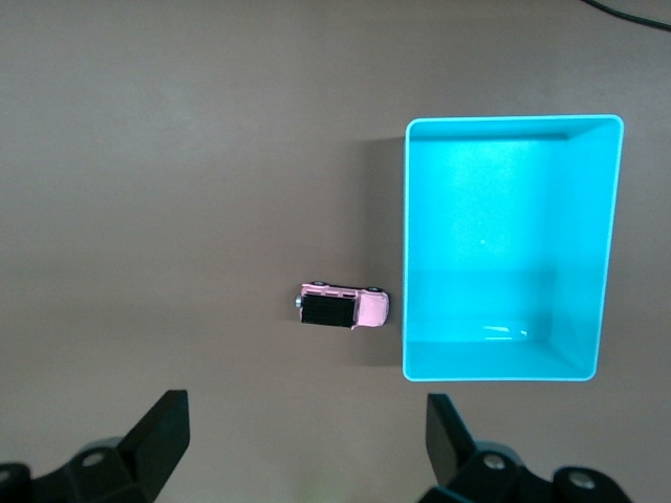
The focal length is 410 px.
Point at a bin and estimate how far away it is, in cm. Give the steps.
Location: (598, 252)
Opposite edges: (404, 247), (610, 247)
Apparent span = 610 - 404 = 206 px
Real span: about 24.9 cm
Depth = focal length * real span / apparent span = 410 * 24.9 / 206 = 49.6 cm
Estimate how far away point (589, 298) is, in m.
0.492
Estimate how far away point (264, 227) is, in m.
0.586
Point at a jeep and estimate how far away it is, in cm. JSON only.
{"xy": [343, 306], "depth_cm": 55.4}
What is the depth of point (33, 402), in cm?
65.9
